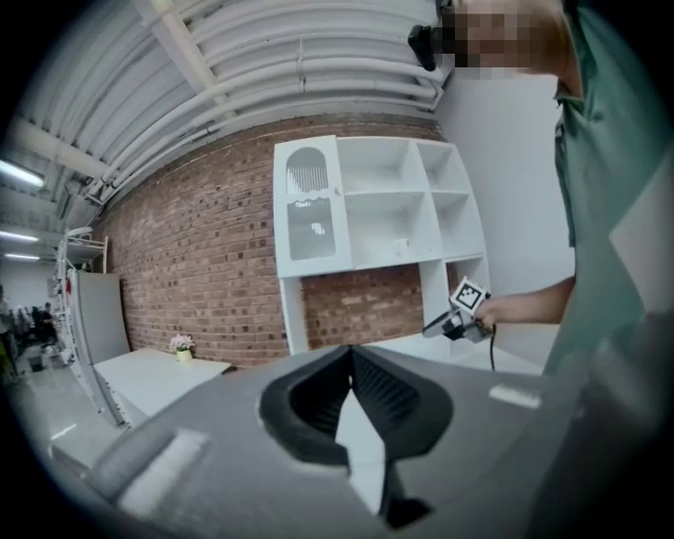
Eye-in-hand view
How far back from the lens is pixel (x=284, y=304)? Pixel (x=284, y=304) sits 61.8 cm from the camera.
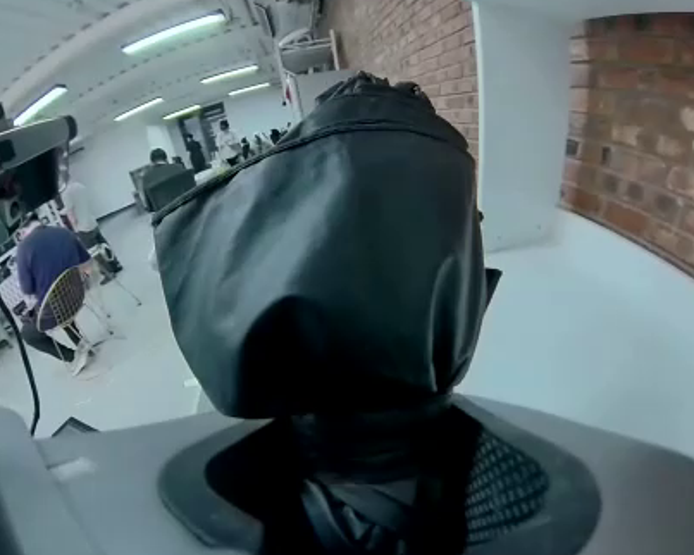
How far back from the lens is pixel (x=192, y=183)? Pixel (x=192, y=183) sits 236.8 cm from the camera.
